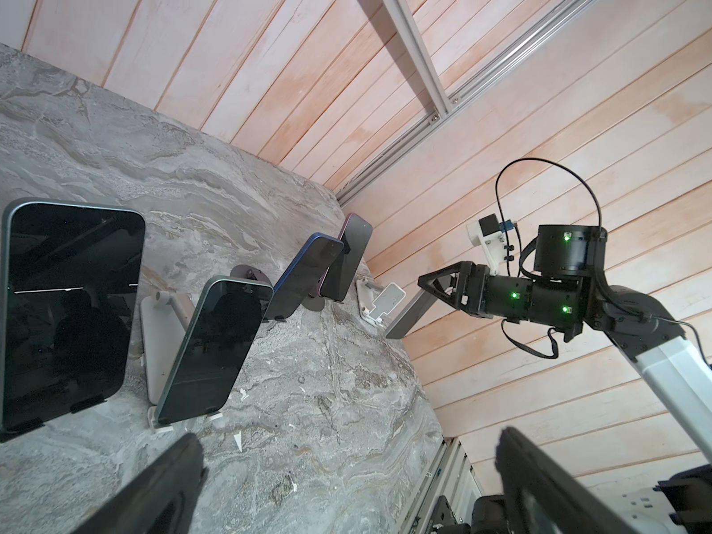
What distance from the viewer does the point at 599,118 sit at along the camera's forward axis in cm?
68.3

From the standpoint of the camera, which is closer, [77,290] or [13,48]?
[77,290]

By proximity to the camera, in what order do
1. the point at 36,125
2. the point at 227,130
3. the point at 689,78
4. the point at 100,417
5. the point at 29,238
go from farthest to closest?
the point at 689,78
the point at 227,130
the point at 36,125
the point at 100,417
the point at 29,238

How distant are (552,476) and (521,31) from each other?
3.044 feet

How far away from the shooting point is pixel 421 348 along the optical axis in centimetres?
85.7

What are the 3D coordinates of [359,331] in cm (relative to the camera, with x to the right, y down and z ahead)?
(0.6, 13.4, 65.9)

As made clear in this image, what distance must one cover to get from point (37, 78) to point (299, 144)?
1.422ft

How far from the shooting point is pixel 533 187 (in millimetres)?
740

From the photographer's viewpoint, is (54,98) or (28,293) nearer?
(28,293)

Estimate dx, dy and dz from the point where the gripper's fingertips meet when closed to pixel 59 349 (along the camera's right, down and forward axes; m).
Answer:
(-0.195, -0.003, 0.100)

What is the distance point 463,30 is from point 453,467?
90.8 cm

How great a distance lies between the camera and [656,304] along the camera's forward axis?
35.6 centimetres

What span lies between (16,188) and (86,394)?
0.21 m

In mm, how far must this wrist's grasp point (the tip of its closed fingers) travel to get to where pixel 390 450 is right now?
525

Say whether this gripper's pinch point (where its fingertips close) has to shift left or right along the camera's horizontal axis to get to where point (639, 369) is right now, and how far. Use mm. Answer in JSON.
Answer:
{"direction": "right", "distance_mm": 343}

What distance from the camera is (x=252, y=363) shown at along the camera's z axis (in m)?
0.40

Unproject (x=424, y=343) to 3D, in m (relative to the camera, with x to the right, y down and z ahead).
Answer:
(0.193, 0.205, 0.853)

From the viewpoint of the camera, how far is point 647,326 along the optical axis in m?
0.35

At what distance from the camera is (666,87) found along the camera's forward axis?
635 mm

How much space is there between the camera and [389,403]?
61.5 cm

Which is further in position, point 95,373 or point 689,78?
point 689,78

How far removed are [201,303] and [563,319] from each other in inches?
16.65

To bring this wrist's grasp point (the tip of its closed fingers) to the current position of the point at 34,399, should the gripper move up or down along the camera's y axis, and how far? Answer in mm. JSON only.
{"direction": "down", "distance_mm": 28}

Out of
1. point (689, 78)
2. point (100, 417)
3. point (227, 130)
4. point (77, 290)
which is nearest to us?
point (77, 290)

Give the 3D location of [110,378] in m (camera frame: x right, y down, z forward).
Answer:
(-0.195, 0.083, 0.230)

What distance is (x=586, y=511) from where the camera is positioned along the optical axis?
0.201ft

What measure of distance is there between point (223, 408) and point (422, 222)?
686 millimetres
